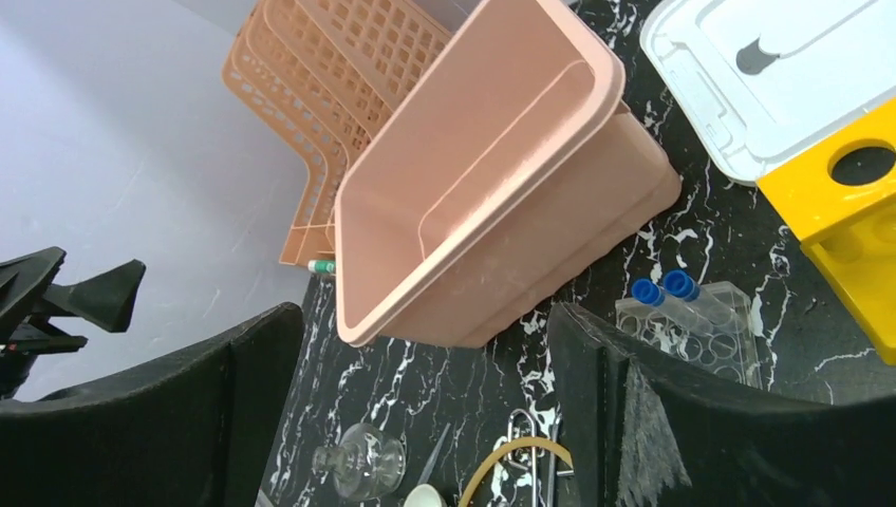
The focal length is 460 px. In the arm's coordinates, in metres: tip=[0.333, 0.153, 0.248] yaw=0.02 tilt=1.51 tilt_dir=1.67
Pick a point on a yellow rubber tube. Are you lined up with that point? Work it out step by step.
Yellow rubber tube: at (507, 448)
Spot straight below the gripper: (727, 420)
Gap right in the image: about -0.170 m
Gap up in the image: about 0.010 m (measured parallel to the ground, though from here the point appears below the landing spot)
Image right, in the arm's axes = (cos(yaw), sin(yaw)) = (cos(0.02), sin(0.02)) = (1.000, 0.020)
Image up, in the arm's axes = (-sin(yaw), cos(yaw)) = (-0.020, 1.000)
Move = gap right * image right + gap up * image up = -0.170 * (1.000, 0.020) + 0.010 * (-0.020, 1.000) = (-0.170, 0.007) m
Goal = tip + move = (0.333, 0.153) + (-0.170, 0.007) = (0.163, 0.160) m
Length of the move = sqrt((-0.170)^2 + 0.007^2) = 0.170 m
Lined up (within 0.02 m)? 0.170 >= 0.02, so no
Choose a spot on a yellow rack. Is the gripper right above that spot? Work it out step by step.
Yellow rack: at (846, 211)
Spot straight below the gripper: (727, 420)
Gap right in the image: about 0.103 m
Gap up in the image: about 0.049 m
Image right, in the arm's axes = (cos(yaw), sin(yaw)) = (cos(0.02), sin(0.02)) = (1.000, 0.020)
Image up, in the arm's axes = (-sin(yaw), cos(yaw)) = (-0.020, 1.000)
Move = gap right * image right + gap up * image up = 0.103 * (1.000, 0.020) + 0.049 * (-0.020, 1.000) = (0.102, 0.051) m
Goal = tip + move = (0.333, 0.153) + (0.102, 0.051) = (0.435, 0.204) m
Length of the move = sqrt(0.102^2 + 0.051^2) = 0.114 m
Lined up (within 0.02 m)? 0.114 >= 0.02, so no
